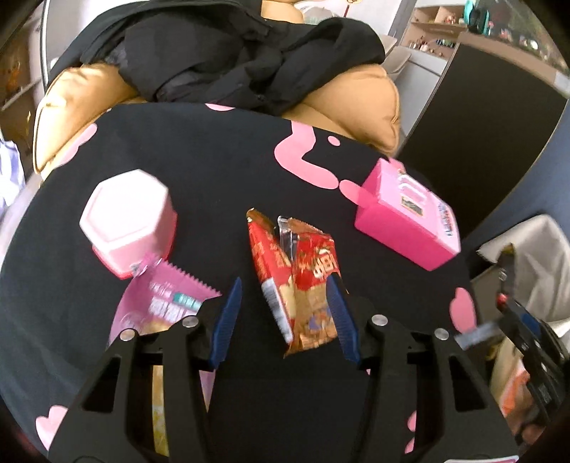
how far apart the spot at pixel (316, 289) and the spot at pixel (361, 380)
Measure in cm. 7.7 centimetres.
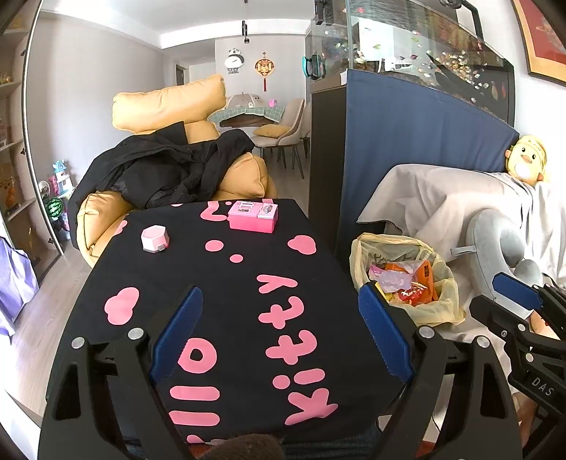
how far apart the spot at pixel (292, 408) and the spot at pixel (212, 66)
Measure in cm. 620.0 centimetres.
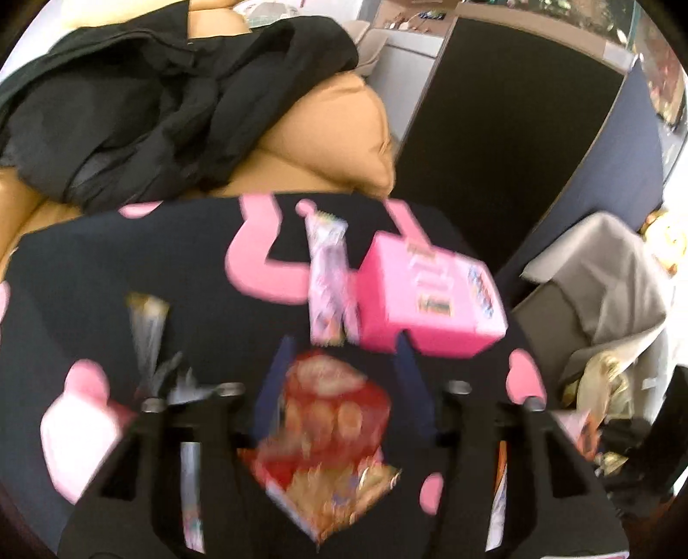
how far apart the spot at pixel (560, 298) and the spot at pixel (391, 359)
Measure in cm. 46.7 centimetres.
